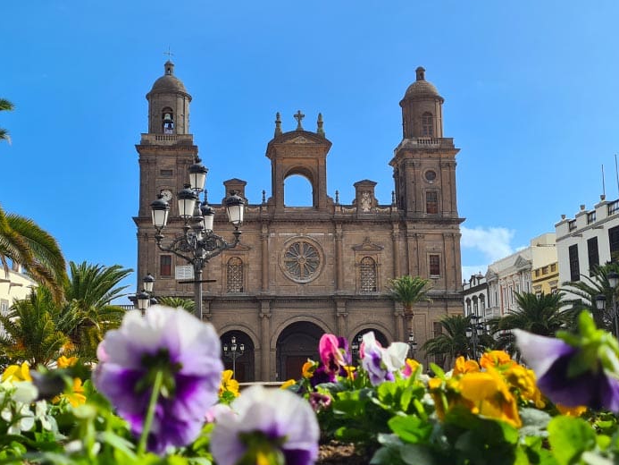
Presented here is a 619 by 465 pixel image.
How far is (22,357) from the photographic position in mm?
18391

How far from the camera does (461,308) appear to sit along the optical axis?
1692 inches

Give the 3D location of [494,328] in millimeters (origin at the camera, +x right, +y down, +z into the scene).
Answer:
(9110, 4747, 34129)

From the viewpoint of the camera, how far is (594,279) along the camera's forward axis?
36.5 m

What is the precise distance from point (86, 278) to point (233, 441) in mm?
27588

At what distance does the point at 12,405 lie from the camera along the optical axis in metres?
2.90

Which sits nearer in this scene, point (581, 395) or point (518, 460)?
point (581, 395)

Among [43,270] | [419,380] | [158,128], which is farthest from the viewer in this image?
[158,128]

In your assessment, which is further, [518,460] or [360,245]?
[360,245]

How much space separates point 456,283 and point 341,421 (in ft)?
133

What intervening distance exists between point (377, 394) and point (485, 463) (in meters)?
1.15

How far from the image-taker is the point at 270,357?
135 ft

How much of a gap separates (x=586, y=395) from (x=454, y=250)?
141 ft

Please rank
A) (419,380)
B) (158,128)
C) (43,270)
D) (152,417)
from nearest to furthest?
(152,417)
(419,380)
(43,270)
(158,128)

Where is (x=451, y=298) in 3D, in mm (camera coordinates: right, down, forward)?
(8838, 4102, 42980)

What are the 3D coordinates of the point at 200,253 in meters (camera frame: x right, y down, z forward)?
(-2.17, 0.42, 13.41)

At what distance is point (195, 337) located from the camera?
1.63 m

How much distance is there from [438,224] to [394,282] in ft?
17.2

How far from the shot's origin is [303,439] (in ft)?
5.12

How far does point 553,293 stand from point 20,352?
2482 centimetres

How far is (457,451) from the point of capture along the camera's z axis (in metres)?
2.32

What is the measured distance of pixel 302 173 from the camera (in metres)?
45.4
